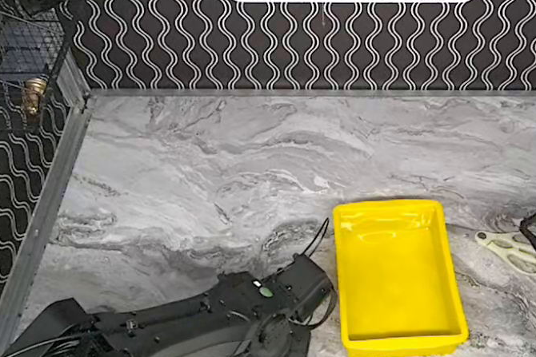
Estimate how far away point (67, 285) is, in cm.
97.8
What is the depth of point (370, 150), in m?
1.142
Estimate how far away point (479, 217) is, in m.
1.048
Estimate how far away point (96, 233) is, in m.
1.024
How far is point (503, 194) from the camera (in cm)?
108.1
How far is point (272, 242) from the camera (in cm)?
101.1
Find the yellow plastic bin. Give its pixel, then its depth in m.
(399, 288), 0.940 m
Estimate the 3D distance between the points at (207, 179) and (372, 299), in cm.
38.0
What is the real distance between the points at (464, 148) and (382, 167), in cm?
16.6
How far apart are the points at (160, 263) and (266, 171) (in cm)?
25.2
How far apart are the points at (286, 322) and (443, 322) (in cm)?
34.5
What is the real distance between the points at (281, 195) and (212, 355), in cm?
50.8
